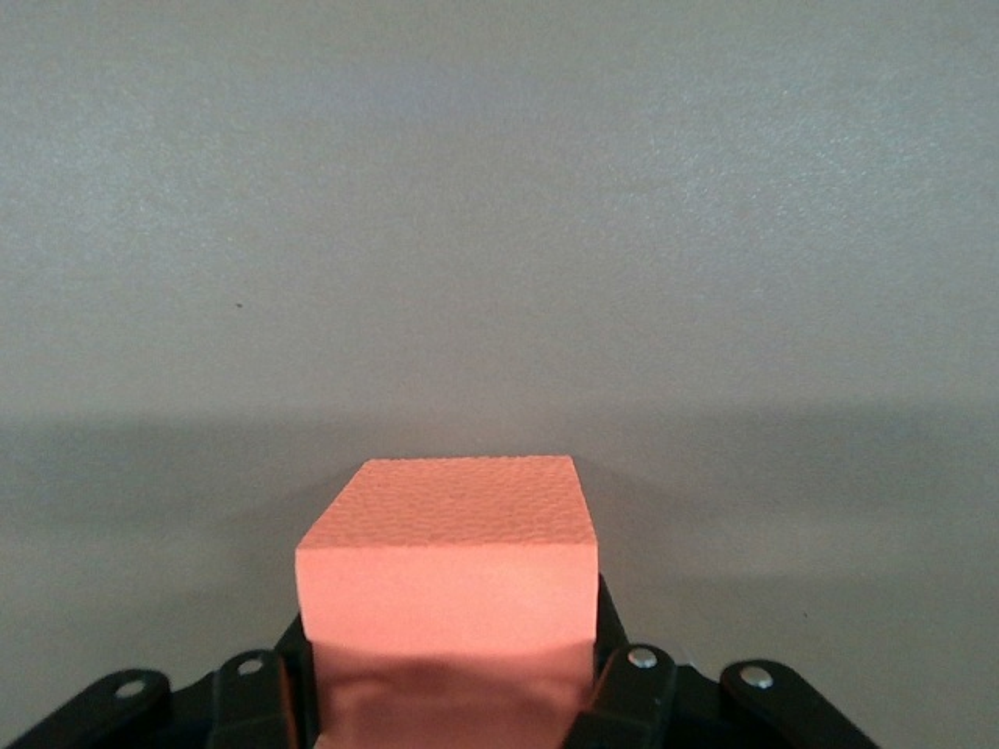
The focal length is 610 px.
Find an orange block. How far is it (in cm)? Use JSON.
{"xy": [445, 570], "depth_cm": 11.9}
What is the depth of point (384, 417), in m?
0.175
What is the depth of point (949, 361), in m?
0.180
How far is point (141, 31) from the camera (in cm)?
16.3
